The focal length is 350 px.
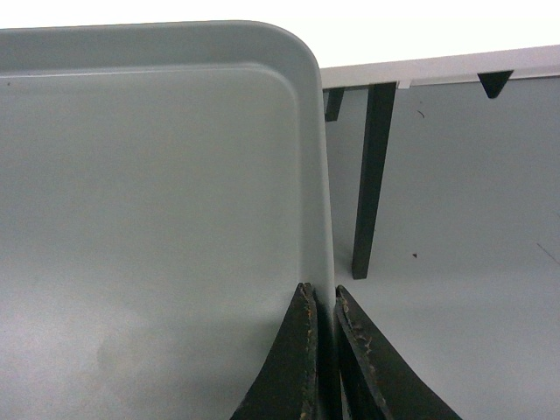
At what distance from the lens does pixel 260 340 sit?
0.338ft

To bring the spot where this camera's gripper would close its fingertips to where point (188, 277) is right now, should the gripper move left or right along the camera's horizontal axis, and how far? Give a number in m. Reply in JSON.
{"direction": "left", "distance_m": 0.039}

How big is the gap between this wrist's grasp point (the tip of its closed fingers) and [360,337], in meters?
0.026

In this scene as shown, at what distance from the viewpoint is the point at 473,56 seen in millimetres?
266

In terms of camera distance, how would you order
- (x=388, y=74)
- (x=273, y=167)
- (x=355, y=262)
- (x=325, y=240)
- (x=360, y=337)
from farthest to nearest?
(x=355, y=262) > (x=388, y=74) > (x=273, y=167) > (x=325, y=240) > (x=360, y=337)

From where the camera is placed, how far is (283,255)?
0.118 metres

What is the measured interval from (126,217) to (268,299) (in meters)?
0.057

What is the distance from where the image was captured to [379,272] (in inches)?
36.91

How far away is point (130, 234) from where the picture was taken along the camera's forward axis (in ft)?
0.386

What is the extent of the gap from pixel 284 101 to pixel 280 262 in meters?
0.068

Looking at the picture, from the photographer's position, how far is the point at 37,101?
0.497 ft

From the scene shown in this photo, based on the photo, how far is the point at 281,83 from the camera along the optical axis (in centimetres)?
14.7

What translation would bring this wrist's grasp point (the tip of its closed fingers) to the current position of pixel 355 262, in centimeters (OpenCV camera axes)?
(17.2, 9.6, 80.0)

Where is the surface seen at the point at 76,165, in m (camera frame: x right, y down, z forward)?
(-0.079, -0.020, 0.132)

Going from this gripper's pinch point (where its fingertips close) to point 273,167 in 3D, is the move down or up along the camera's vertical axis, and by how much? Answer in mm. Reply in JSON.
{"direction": "up", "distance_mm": 41}

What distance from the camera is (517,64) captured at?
0.277 metres

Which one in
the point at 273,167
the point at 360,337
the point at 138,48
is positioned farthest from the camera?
the point at 138,48

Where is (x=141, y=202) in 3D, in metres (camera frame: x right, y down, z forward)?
(-0.051, -0.005, 0.124)

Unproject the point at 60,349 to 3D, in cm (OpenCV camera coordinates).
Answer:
(-6.5, 3.9, 10.1)

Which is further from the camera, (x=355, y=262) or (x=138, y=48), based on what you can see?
(x=355, y=262)

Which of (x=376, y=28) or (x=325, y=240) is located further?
(x=376, y=28)

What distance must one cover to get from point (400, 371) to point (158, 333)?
0.069 meters

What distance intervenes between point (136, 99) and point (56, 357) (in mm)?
102

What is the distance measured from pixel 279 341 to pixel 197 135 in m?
0.093

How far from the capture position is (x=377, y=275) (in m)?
0.935

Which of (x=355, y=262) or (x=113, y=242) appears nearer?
(x=113, y=242)

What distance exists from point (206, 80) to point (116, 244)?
80mm
